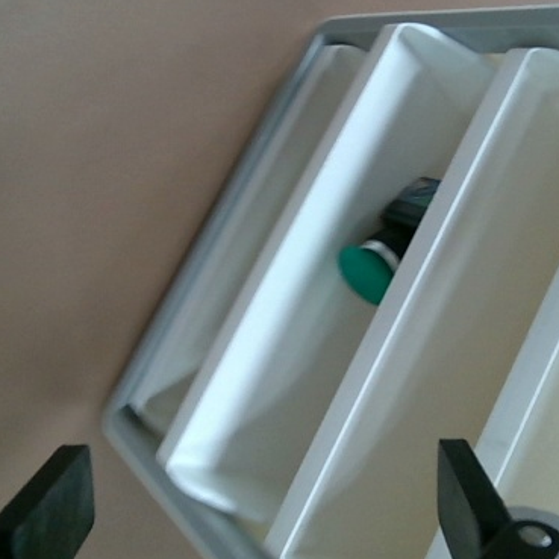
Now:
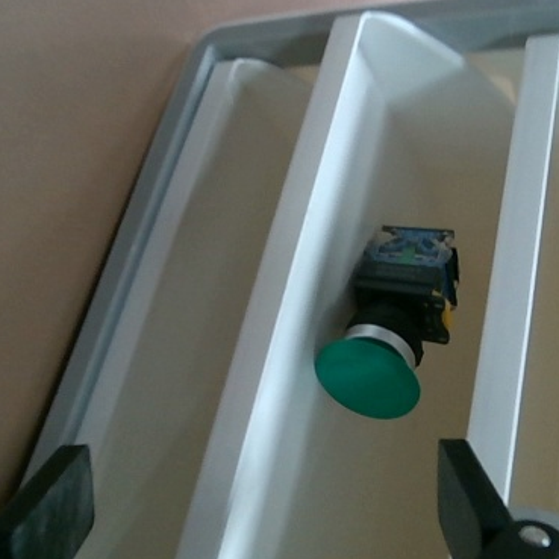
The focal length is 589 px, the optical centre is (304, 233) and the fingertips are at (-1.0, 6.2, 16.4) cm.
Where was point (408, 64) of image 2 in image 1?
[443, 59]
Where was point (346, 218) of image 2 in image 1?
[381, 170]
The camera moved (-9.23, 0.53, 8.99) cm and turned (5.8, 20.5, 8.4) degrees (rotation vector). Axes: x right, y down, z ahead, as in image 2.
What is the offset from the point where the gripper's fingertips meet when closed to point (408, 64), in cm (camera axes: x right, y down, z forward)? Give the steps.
In image 1: (443, 59)
Lens distortion: small
Without the rotation = (443, 59) rotated by (-5.8, -20.5, -8.4) degrees = (208, 122)
Parallax in x = 208 - 408 = -200 px
Pixels from centre = 208 - 304 = -96 px
Depth = (focal length * move right - pixels from centre * move ahead) / parallax = (589 * (-9.23) - (-96) * 8.99) / (-200) = (-5436.47 - (-863.04)) / (-200) = -4573.43 / (-200) = 22.9 cm
Right of the camera = (x - centre x) * depth / focal length = (408 - 304) * 22.9 / 589 = 4.0 cm
Down from the camera = (y - centre y) * depth / focal length = (64 - 233) * 22.9 / 589 = -6.6 cm
From the fingertips = (right, down, depth) - fingertips = (4.0, -6.6, 22.9) - (-1.0, 6.2, 16.4) = (5.0, -12.8, 6.5) cm
Between the fingers? no
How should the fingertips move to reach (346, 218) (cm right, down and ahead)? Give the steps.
In image 1: (381, 170)
Lens distortion: small
Without the rotation = (381, 170) rotated by (-5.8, -20.5, -8.4) degrees = (162, 235)
Parallax in x = 162 - 346 = -184 px
Pixels from centre = 162 - 304 = -142 px
Depth = (focal length * move right - pixels from centre * move ahead) / parallax = (589 * (-9.23) - (-142) * 8.99) / (-184) = (-5436.47 - (-1276.58)) / (-184) = -4159.89 / (-184) = 22.6 cm
Right of the camera = (x - centre x) * depth / focal length = (346 - 304) * 22.6 / 589 = 1.6 cm
Down from the camera = (y - centre y) * depth / focal length = (218 - 233) * 22.6 / 589 = -0.6 cm
From the fingertips = (right, down, depth) - fingertips = (1.6, -0.6, 22.6) - (-1.0, 6.2, 16.4) = (2.6, -6.8, 6.2) cm
Between the fingers? no
